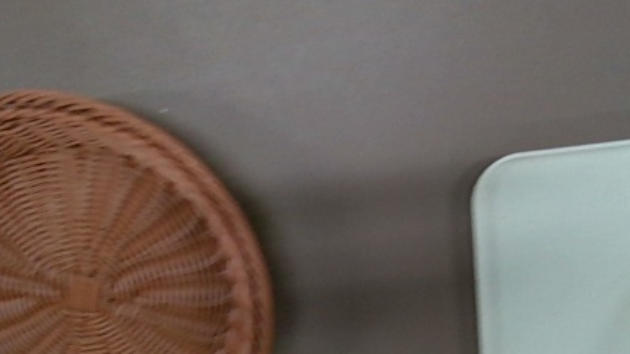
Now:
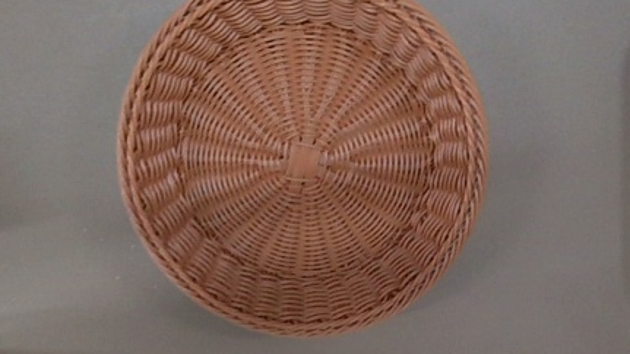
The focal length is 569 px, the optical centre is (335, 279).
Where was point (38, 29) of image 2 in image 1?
out of view
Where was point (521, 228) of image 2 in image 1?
out of view
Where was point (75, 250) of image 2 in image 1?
out of view
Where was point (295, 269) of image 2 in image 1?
out of view
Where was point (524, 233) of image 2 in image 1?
out of view
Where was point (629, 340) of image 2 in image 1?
out of view
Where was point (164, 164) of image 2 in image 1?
out of view
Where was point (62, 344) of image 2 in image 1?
out of view
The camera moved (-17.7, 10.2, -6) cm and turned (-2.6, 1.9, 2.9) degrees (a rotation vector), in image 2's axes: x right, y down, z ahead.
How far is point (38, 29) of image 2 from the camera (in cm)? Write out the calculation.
Match in image 1: out of view, so can't triangulate
Depth ≈ 46.1 cm
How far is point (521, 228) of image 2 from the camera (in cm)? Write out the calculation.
Match in image 1: out of view, so can't triangulate
Depth ≈ 52.7 cm
